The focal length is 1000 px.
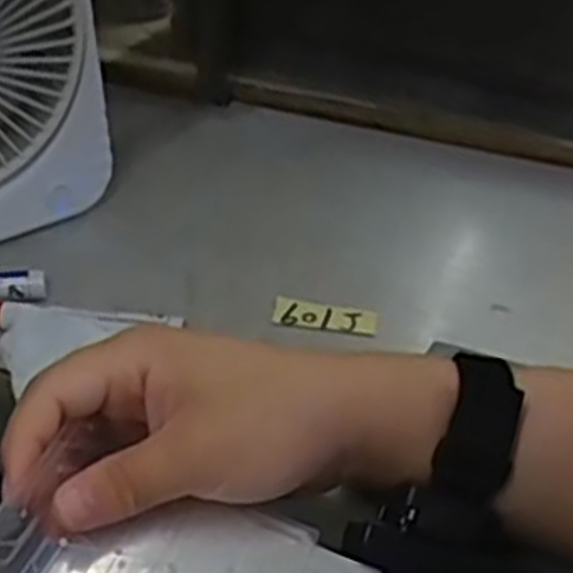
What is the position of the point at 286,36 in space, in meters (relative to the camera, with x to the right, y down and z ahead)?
(-0.001, -0.185, 0.774)

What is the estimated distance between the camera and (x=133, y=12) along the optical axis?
3.115ft

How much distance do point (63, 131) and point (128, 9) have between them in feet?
1.263

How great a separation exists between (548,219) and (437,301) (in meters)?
0.132

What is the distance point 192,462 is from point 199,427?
0.50 inches

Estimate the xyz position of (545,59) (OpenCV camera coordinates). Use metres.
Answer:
(0.193, -0.168, 0.788)

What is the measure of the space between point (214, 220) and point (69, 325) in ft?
0.551

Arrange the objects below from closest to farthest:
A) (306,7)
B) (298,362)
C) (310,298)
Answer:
(298,362) → (310,298) → (306,7)

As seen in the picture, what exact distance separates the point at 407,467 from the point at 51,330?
0.673 ft

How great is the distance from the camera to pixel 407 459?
1.217 feet

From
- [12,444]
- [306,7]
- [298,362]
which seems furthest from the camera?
[306,7]

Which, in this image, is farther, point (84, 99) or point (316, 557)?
point (84, 99)

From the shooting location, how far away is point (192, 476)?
1.148 ft

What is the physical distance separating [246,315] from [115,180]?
0.493 feet

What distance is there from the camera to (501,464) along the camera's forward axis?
0.365 m

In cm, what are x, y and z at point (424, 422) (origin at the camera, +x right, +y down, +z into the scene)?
(5.0, 5.0, 36.8)

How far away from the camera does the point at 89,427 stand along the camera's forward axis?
36.1 centimetres

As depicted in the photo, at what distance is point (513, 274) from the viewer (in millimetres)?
645

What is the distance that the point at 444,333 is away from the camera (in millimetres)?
556

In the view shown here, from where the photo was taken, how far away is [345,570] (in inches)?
14.22

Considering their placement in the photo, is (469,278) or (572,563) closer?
(572,563)

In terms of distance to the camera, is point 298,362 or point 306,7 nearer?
point 298,362

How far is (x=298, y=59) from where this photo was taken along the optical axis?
79.3 cm
